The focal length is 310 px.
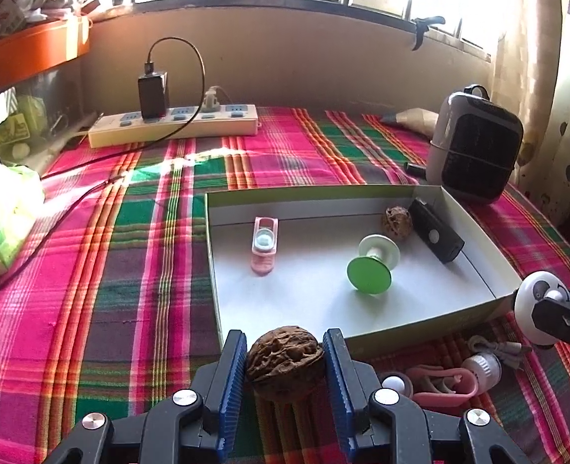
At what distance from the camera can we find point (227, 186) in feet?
1.025

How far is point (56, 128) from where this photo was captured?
414 mm

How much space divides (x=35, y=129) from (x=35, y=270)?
32.5 cm

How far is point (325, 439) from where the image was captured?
13.9 cm

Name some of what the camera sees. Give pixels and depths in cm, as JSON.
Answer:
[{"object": "plaid cloth", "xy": [123, 300], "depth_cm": 19.6}, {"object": "brown walnut", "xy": [286, 363], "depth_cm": 9.7}, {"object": "green-and-white spool", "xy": [371, 265], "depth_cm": 20.4}]

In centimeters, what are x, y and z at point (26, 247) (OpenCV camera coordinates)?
(-24.8, 0.8, 21.9)

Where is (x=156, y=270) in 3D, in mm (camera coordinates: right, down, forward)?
(-99, 28, 221)

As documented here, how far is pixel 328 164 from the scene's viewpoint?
14.77 inches

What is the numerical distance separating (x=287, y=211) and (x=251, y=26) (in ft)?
1.437

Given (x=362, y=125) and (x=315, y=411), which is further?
(x=362, y=125)

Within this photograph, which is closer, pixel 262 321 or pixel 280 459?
pixel 280 459

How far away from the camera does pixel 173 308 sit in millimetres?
196

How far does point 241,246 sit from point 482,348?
0.668ft

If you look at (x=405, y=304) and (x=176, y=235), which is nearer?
(x=405, y=304)

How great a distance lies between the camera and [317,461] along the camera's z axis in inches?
5.09

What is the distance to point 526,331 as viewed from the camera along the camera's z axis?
132 mm

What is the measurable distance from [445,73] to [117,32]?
0.693 metres

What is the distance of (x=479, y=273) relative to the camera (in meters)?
0.248
